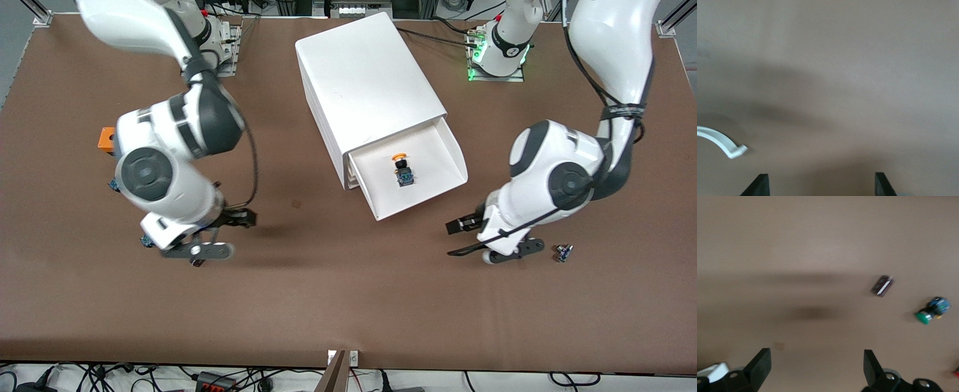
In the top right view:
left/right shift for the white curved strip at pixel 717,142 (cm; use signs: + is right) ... -20
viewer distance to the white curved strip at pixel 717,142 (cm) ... 33
